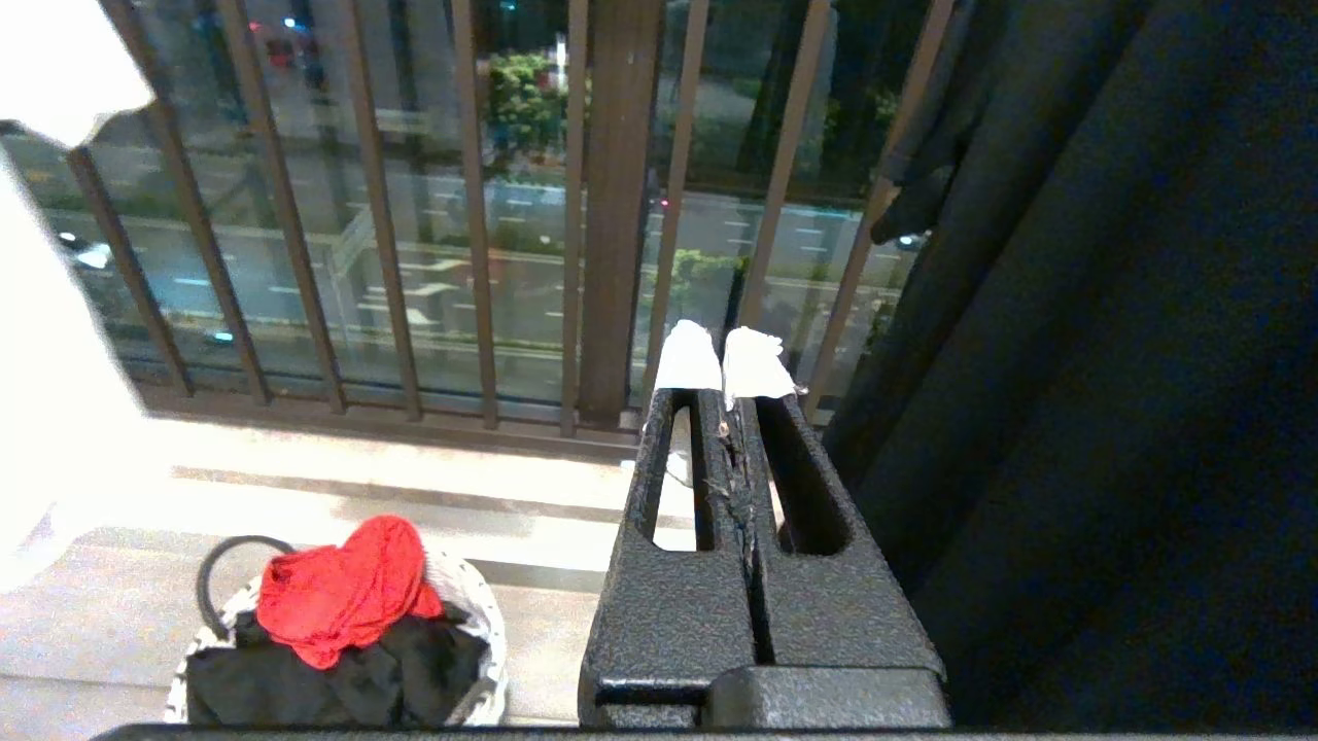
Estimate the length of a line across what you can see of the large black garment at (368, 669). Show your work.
Real size ≈ 34.0 cm
Opposite edges: (186, 668), (478, 671)
Size in pixels = sqrt((478 - 186)^2 + (671 - 668)^2) = 292 px
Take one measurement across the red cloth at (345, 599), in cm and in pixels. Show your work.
Real size ≈ 13.9 cm
Opposite edges: (324, 546), (365, 645)
Size in pixels = sqrt((365 - 324)^2 + (645 - 546)^2) = 107 px
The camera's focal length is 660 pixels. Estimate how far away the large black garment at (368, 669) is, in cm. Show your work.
Distance from the camera = focal length * real size / size in pixels = 660 * 34.0 / 292 = 76.8 cm
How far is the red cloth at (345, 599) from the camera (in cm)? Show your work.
Distance from the camera = focal length * real size / size in pixels = 660 * 13.9 / 107 = 85.7 cm
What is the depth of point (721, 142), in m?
0.836
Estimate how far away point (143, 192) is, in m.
0.951
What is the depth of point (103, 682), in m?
1.046
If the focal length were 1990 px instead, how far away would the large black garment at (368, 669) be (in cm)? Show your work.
Distance from the camera = focal length * real size / size in pixels = 1990 * 34.0 / 292 = 231.7 cm
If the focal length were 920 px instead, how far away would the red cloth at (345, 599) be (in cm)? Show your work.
Distance from the camera = focal length * real size / size in pixels = 920 * 13.9 / 107 = 119.5 cm
